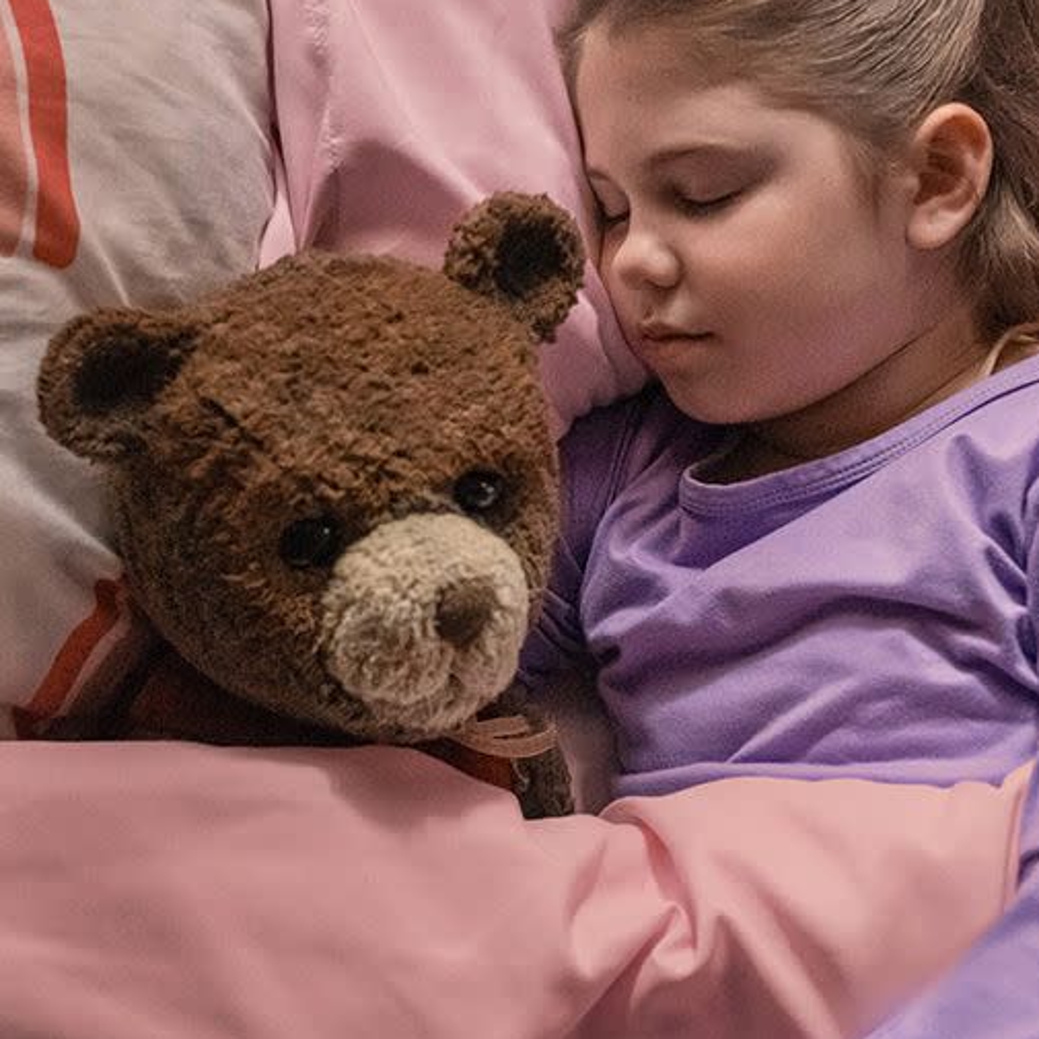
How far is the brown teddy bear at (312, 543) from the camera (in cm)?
74.0
